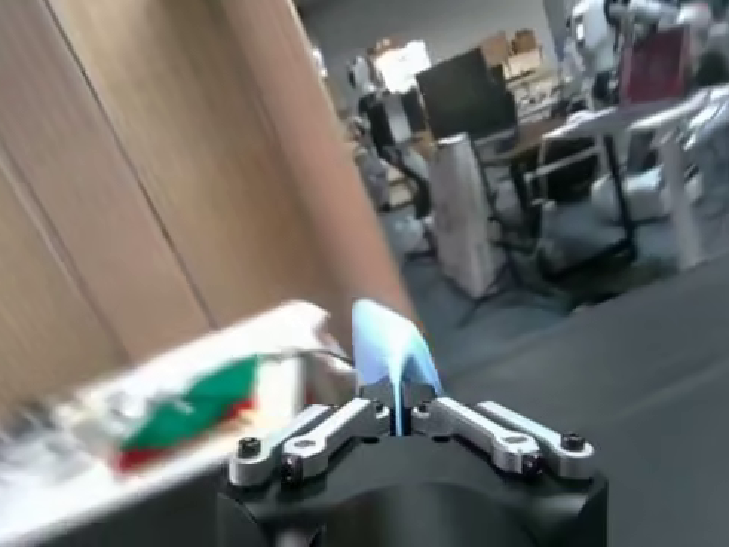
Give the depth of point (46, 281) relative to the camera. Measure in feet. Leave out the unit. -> 6.1
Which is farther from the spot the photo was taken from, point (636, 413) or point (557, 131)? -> point (557, 131)
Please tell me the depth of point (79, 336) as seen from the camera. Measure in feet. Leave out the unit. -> 6.4
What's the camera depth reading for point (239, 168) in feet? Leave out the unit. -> 5.8
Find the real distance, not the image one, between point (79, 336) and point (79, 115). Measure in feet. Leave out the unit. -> 2.9
